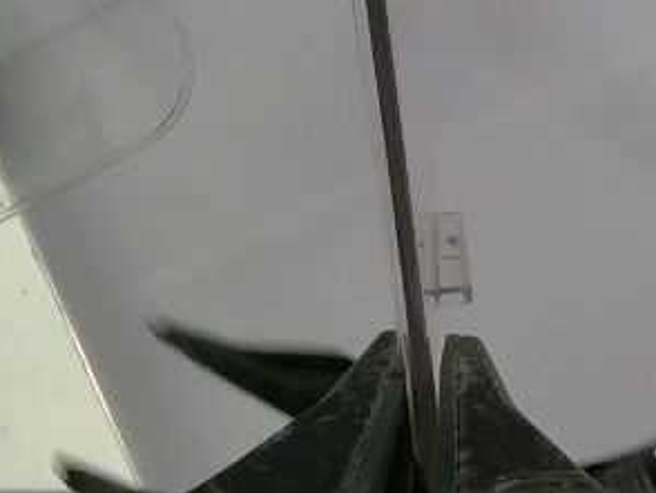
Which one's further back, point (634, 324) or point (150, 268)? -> Point (150, 268).
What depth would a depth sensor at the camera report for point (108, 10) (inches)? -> I'd estimate 33.7 inches.
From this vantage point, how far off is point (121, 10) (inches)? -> Approximately 33.5 inches.
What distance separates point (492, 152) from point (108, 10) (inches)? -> 15.1 inches
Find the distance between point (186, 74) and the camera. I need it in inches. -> It's 32.9 inches away.
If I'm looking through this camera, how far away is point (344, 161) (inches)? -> Maybe 31.3 inches.
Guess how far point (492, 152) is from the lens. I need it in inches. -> Around 29.8 inches.
